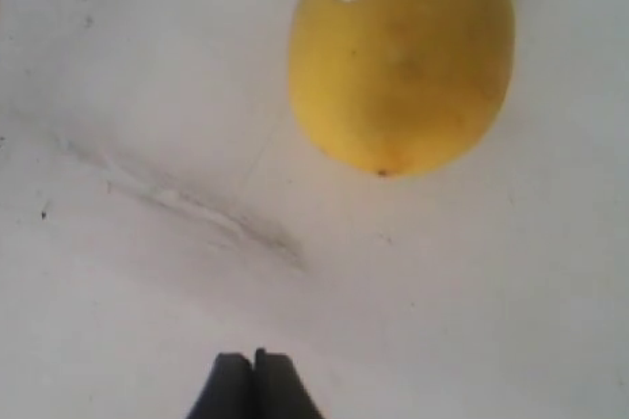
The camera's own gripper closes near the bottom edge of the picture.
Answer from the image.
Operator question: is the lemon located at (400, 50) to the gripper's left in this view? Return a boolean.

False

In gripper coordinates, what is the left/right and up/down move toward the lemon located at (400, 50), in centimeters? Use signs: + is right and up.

3.2, 5.6

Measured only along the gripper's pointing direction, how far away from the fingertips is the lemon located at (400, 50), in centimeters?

4.8

